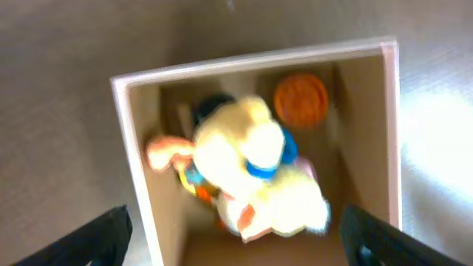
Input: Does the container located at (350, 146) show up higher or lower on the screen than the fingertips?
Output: Higher
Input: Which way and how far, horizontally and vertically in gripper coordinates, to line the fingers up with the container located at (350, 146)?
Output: 111 mm right, 42 mm down
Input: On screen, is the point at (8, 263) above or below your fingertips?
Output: Below
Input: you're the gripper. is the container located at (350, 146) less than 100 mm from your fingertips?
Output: No
